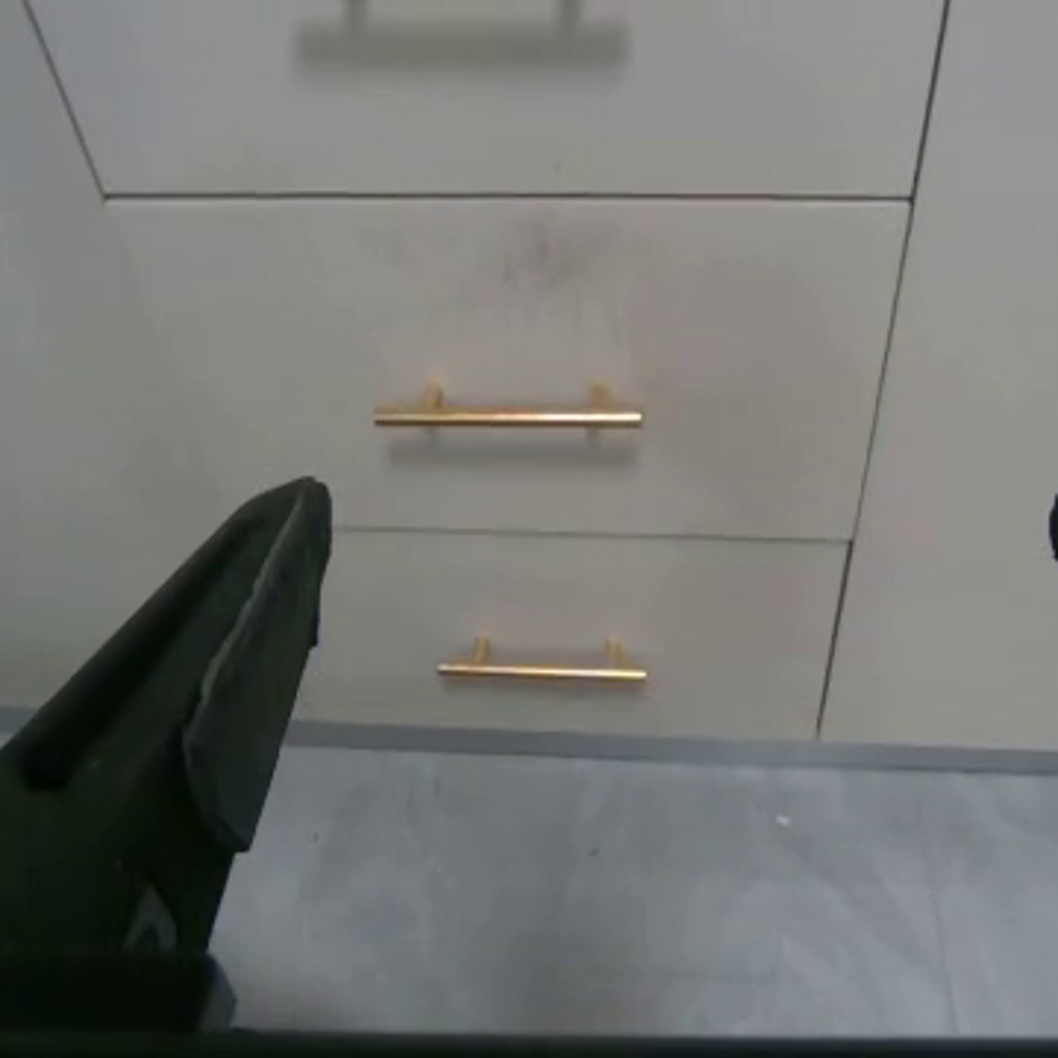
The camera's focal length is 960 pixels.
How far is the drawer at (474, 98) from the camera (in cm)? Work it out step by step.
Actual span ≈ 39.2 cm
Edges: (69, 98), (927, 98)
Span in pixels = 927 − 69 = 858 px
Distance = focal length × actual span / span in pixels = 960 × 39.2 / 858 = 43.9 cm
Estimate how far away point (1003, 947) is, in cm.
71.9
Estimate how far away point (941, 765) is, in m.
0.828
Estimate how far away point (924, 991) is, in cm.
69.6
